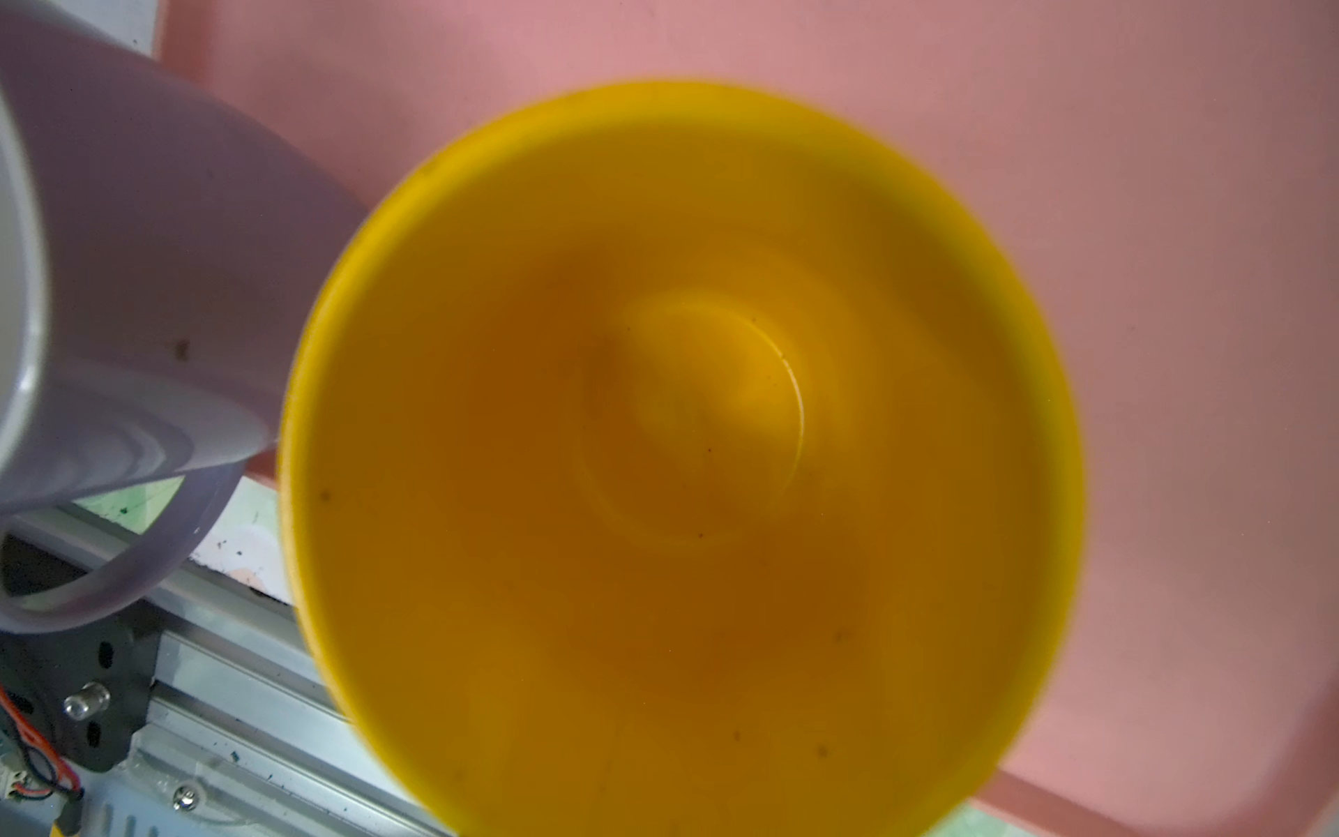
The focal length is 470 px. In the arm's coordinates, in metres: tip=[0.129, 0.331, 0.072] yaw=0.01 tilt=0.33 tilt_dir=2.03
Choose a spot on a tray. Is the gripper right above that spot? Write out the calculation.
Tray: pixel (1132, 132)
Spot straight below the gripper: (678, 577)
Offset right in the image ≈ 0.113 m
Offset up in the image ≈ 0.117 m
Image right, in the arm's axes = (cos(yaw), sin(yaw)) = (cos(0.01), sin(0.01)) = (1.000, 0.010)
Image up, in the arm's axes = (-sin(yaw), cos(yaw)) = (-0.010, 1.000)
Move = offset right * image right + offset up * image up = 0.113 * (1.000, 0.010) + 0.117 * (-0.010, 1.000) = (0.112, 0.118) m
New position = tip + move = (0.129, 0.331) + (0.112, 0.118) = (0.241, 0.449) m
Distance to move = sqrt(0.112^2 + 0.118^2) = 0.163 m
Lined up (within 0.02 m)? 0.163 >= 0.02, so no
